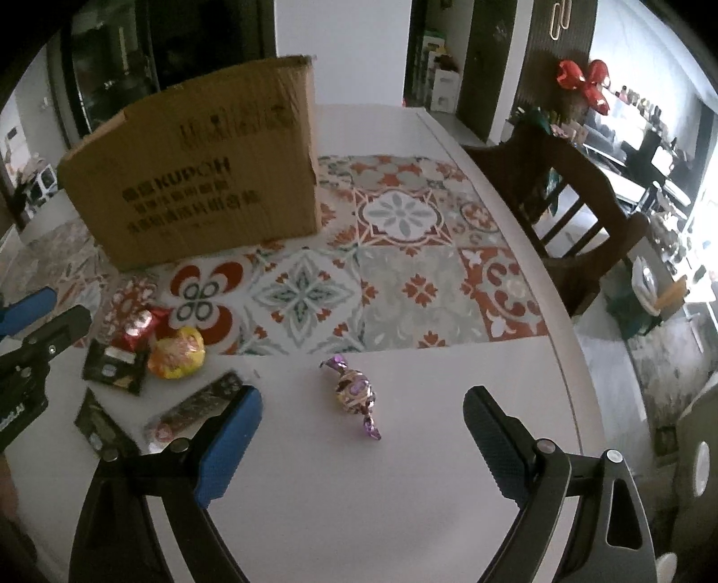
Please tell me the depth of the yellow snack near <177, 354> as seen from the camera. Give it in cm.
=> 16 cm
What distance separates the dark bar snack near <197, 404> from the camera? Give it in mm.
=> 139 mm
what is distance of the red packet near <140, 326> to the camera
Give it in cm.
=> 16 cm
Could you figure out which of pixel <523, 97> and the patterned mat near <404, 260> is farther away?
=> Pixel <523, 97>
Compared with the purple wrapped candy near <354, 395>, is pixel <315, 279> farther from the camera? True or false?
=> True
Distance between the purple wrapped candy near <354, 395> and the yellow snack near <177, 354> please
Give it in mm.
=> 122 mm
